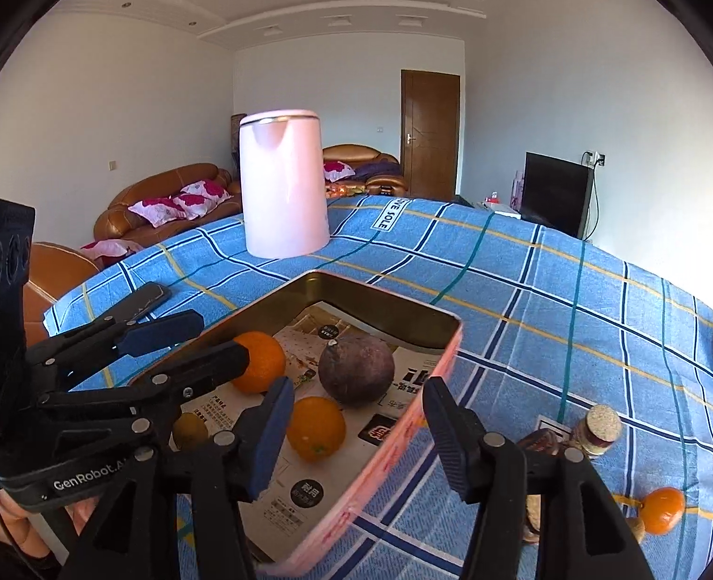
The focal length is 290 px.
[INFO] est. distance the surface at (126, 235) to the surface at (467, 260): 2376 millimeters
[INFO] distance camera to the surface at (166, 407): 82 millimeters
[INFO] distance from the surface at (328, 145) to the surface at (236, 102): 1687 millimeters
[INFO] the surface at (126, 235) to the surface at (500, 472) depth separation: 1620 millimeters
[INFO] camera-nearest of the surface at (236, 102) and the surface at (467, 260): The surface at (467, 260)
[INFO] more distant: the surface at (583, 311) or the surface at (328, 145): The surface at (328, 145)
